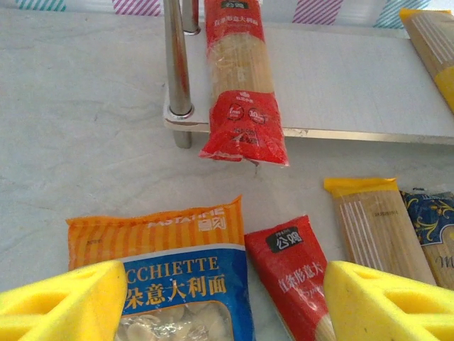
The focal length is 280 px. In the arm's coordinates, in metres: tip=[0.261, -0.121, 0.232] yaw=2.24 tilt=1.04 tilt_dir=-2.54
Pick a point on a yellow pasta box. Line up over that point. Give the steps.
Yellow pasta box: pixel (183, 257)
Going straight down, the gripper lands at: (203, 322)
Offset right in the picture: about -0.020 m
Offset up in the picture: about 0.052 m
Picture right, in the arm's axes = (cos(yaw), sin(yaw)) = (cos(2.24), sin(2.24)) = (-0.620, 0.784)
Picture up, in the arm's axes = (-sin(yaw), cos(yaw)) = (-0.784, -0.620)
Move = offset right * picture right + offset up * picture up = -0.020 * (-0.620, 0.784) + 0.052 * (-0.784, -0.620) = (-0.028, -0.048) m
Target = tip + move = (0.261, -0.121) + (-0.028, -0.048) = (0.233, -0.169) m
Distance to move = sqrt((-0.028)^2 + (-0.048)^2) = 0.056 m
Lined up already (within 0.02 m)? 0.056 >= 0.02, so no
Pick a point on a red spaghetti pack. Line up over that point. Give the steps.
Red spaghetti pack: pixel (286, 252)
Going straight down, the gripper lands at: (203, 322)
Offset right in the picture: about 0.082 m
Offset up in the picture: about 0.064 m
Picture right, in the arm's axes = (cos(yaw), sin(yaw)) = (cos(2.24), sin(2.24)) = (-0.620, 0.784)
Picture up, in the arm's axes = (-sin(yaw), cos(yaw)) = (-0.784, -0.620)
Move = offset right * picture right + offset up * picture up = 0.082 * (-0.620, 0.784) + 0.064 * (-0.784, -0.620) = (-0.101, 0.025) m
Target = tip + move = (0.261, -0.121) + (-0.101, 0.025) = (0.160, -0.096) m
Distance to move = sqrt((-0.101)^2 + 0.025^2) = 0.104 m
Lined up already (within 0.02 m)? 0.104 >= 0.02, so no
